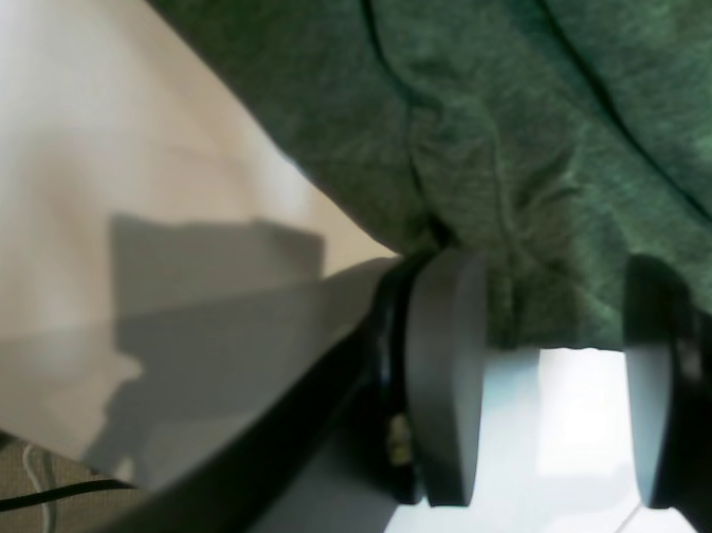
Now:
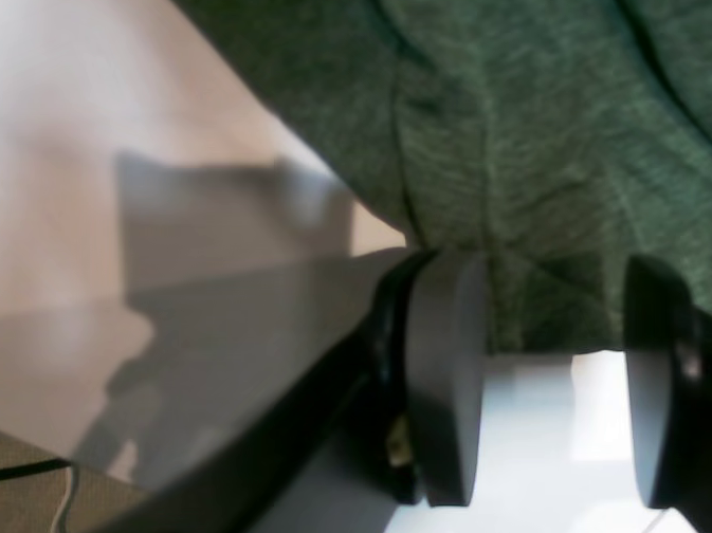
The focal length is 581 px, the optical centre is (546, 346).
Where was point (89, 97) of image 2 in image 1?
[87, 132]
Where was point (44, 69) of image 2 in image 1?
[46, 107]
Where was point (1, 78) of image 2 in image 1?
[5, 116]
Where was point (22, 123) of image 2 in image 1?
[24, 156]
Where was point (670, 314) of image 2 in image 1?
on the gripper
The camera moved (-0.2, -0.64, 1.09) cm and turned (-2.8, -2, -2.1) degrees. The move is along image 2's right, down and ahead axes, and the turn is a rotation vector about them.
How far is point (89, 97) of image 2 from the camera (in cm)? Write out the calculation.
Match in image 1: (87, 132)
Lens distortion: small
With the camera's turn undone = (87, 132) rotated by (2.8, 2, 2.1) degrees = (119, 89)
Shift in x = 119 − 89 = 30 px
Pixels from centre = 119 − 546 = -427 px
Depth = (focal length × move right − pixels from centre × move ahead) ÷ shift = (581 × (-0.2) − (-427) × 1.09) ÷ 30 = (-116.2 − (-465.43)) ÷ 30 = 349.23 ÷ 30 = 11.6 cm
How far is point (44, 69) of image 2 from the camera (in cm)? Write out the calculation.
Match in image 1: (46, 107)
Lens distortion: too large to triangulate
Estimated depth ≈ 11.1 cm
